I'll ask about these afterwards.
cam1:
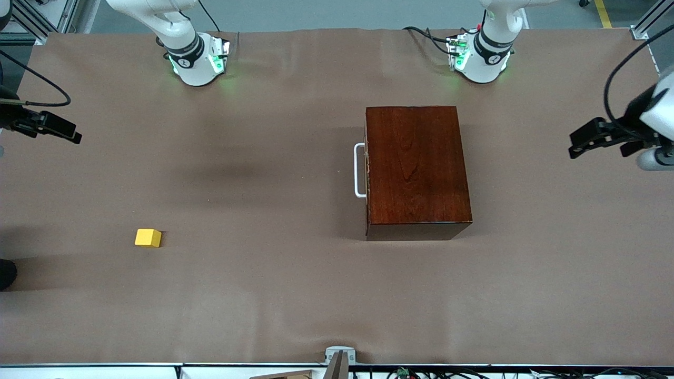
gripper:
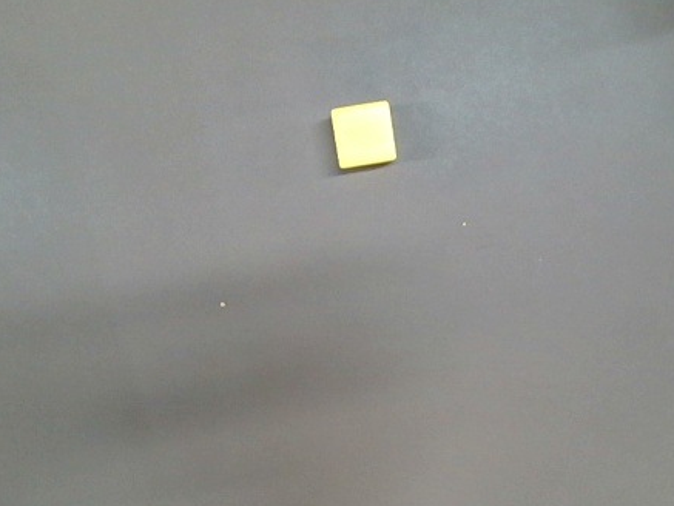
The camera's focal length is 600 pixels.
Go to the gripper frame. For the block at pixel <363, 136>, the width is 0.05 m.
